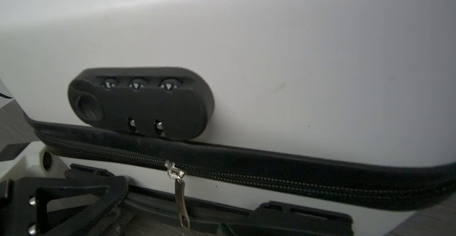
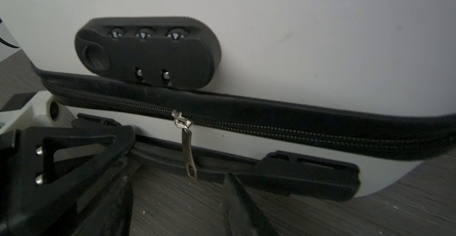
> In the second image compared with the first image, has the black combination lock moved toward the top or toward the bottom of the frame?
toward the top
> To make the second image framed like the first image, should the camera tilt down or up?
up
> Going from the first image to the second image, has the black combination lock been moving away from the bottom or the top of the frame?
the bottom
